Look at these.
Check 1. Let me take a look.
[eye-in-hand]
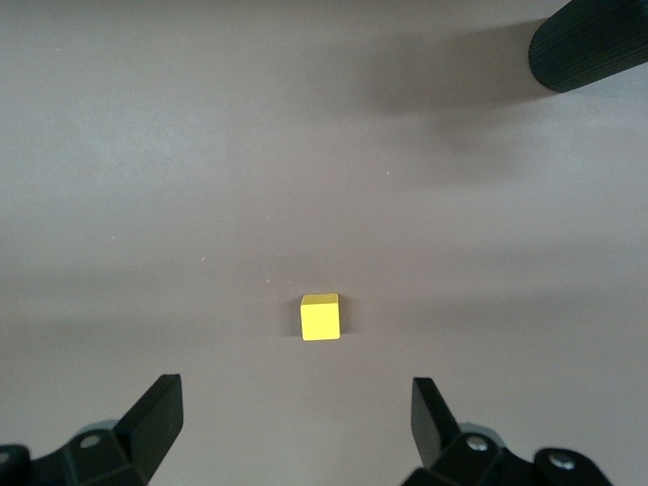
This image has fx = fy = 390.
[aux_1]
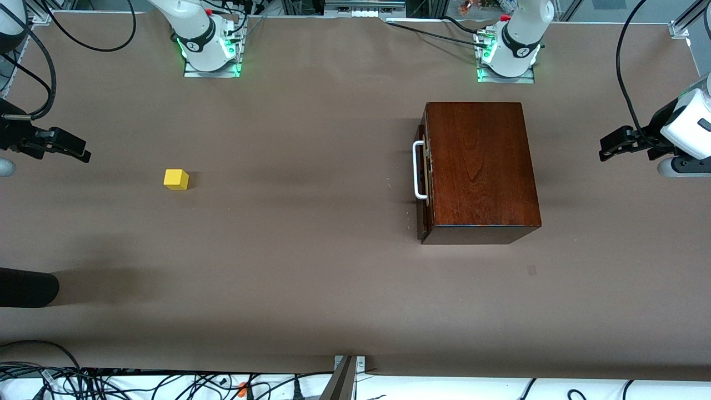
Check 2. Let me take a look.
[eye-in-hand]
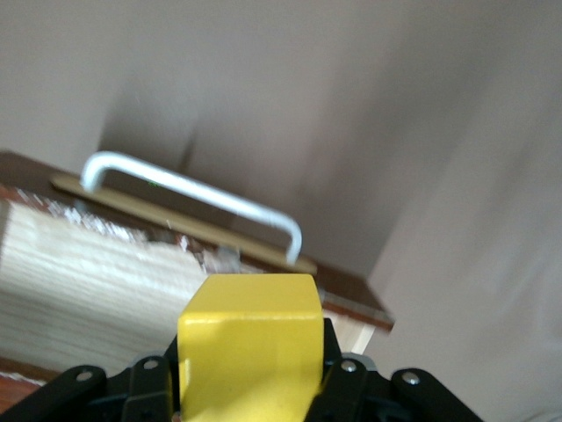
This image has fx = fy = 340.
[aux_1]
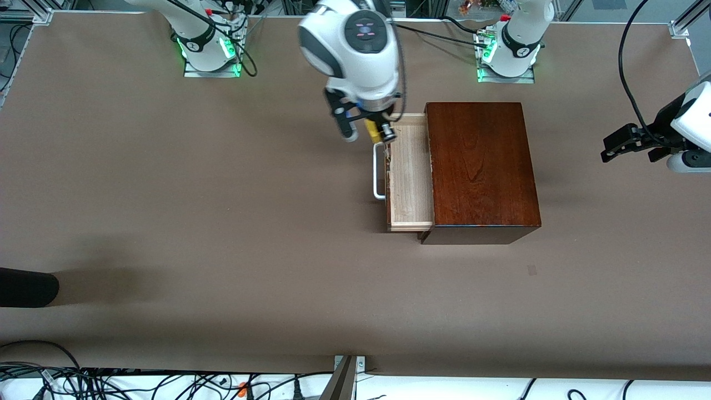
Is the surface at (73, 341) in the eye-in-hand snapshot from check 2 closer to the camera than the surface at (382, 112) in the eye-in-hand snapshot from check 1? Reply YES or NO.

YES

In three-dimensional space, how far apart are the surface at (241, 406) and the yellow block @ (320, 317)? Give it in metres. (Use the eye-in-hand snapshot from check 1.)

0.211 metres

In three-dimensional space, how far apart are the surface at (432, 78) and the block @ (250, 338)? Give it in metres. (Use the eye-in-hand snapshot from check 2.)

0.369 metres

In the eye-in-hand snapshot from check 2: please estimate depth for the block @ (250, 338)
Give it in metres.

0.118 metres

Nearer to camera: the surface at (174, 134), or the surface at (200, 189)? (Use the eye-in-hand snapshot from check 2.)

the surface at (200, 189)

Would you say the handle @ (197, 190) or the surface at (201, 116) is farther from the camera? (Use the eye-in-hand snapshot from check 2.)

the surface at (201, 116)

